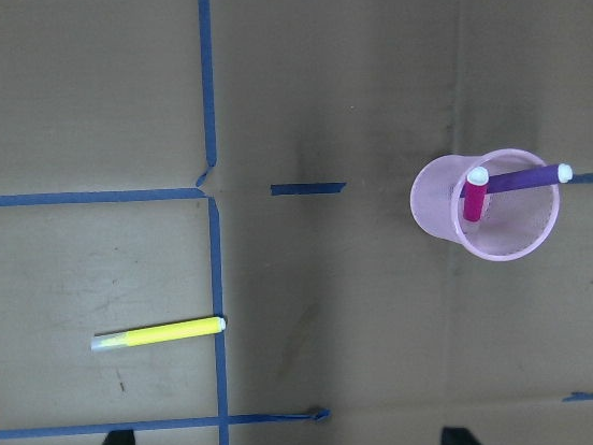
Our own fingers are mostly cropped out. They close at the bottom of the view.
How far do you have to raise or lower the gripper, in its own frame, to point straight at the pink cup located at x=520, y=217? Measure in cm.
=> up: 6.1 cm
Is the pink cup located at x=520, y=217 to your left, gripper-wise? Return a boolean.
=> false
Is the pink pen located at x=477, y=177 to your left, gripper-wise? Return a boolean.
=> false
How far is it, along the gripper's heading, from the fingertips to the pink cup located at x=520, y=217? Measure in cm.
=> 28.5 cm
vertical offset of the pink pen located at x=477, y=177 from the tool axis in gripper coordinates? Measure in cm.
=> up: 9.3 cm
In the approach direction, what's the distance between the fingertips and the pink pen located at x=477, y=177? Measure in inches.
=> 8.9 in
